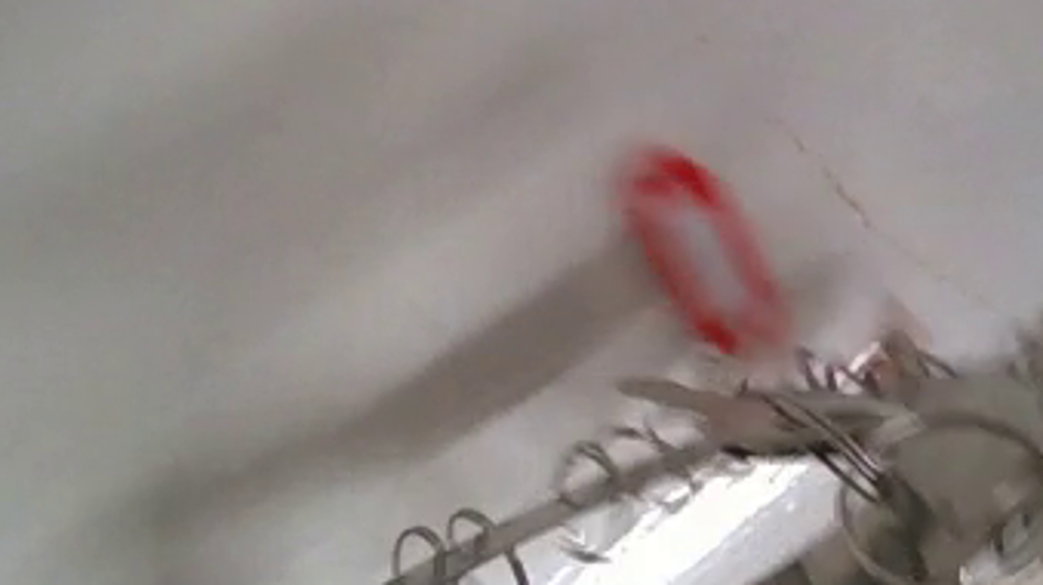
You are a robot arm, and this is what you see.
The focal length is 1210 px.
(1) Tell me the width of the red tag in the real world. Answer in m. Just the number.
Solution: 0.024
(2) Depth to the red tag, please. Answer in m. Just the number.
Solution: 0.278
(3) Can u tell how long the red tag is
Answer in m. Just the number.
Solution: 0.052
